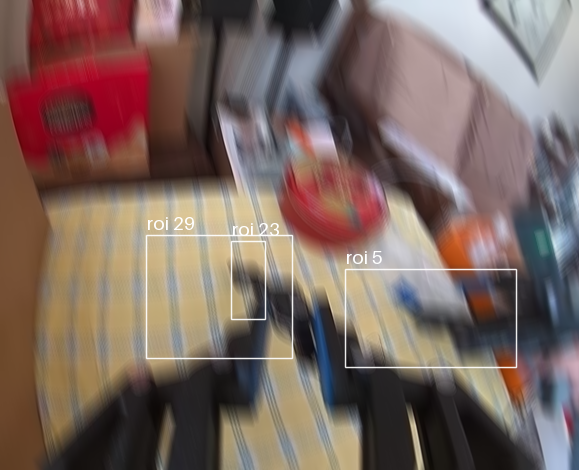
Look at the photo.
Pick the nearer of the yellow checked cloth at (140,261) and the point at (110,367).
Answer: The point at (110,367).
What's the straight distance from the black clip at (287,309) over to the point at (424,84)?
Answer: 98.0 centimeters.
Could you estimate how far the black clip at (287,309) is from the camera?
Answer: 12.1 centimeters.
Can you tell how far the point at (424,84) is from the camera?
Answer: 75.5 centimeters.
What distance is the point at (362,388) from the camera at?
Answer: 7.0 centimeters.
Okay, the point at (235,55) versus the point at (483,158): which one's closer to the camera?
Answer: The point at (235,55).
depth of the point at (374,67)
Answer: 76.3 centimeters.
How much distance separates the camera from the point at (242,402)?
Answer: 6.4 centimeters.
